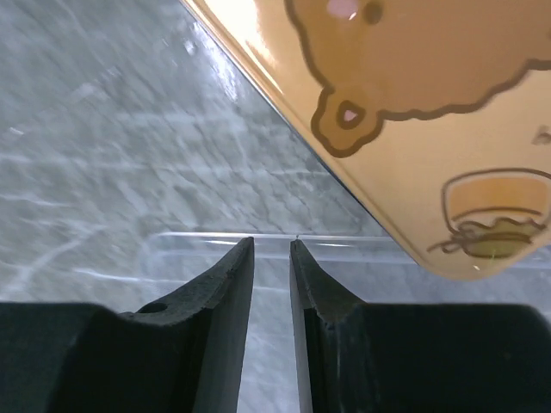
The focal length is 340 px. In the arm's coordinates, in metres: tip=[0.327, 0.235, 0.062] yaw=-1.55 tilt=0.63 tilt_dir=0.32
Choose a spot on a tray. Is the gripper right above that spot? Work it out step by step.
Tray: pixel (427, 118)
Going straight down, the gripper lands at: (290, 216)
Gap right in the picture: about 0.057 m
Gap up in the picture: about 0.056 m
Picture right, in the arm's axes = (cos(yaw), sin(yaw)) = (cos(-1.55), sin(-1.55)) = (0.021, -1.000)
Picture up, in the arm's axes = (-sin(yaw), cos(yaw)) = (1.000, 0.021)
Move = gap right * picture right + gap up * picture up = 0.057 * (0.021, -1.000) + 0.056 * (1.000, 0.021) = (0.057, -0.056) m
Target = tip + move = (0.327, 0.235) + (0.057, -0.056) = (0.384, 0.179) m
Distance to move = sqrt(0.057^2 + (-0.056)^2) = 0.080 m
Lined up (within 0.02 m)? 0.080 >= 0.02, so no
